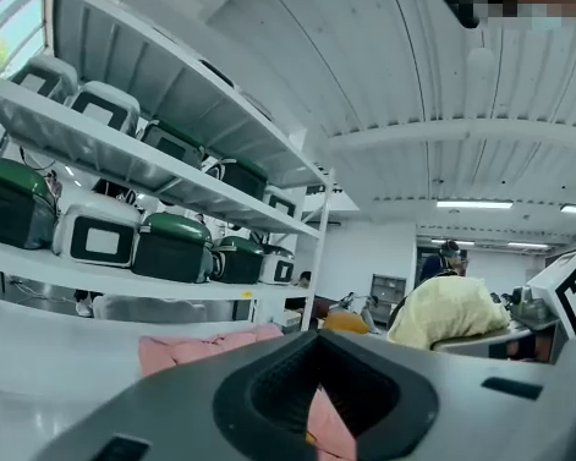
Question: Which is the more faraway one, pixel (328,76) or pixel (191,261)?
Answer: pixel (328,76)

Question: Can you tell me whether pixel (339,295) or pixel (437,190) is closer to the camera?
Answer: pixel (437,190)

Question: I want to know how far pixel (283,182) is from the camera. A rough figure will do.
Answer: roughly 1.5 meters

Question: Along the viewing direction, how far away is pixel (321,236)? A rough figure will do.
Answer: roughly 1.3 meters

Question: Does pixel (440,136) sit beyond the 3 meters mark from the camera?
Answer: no

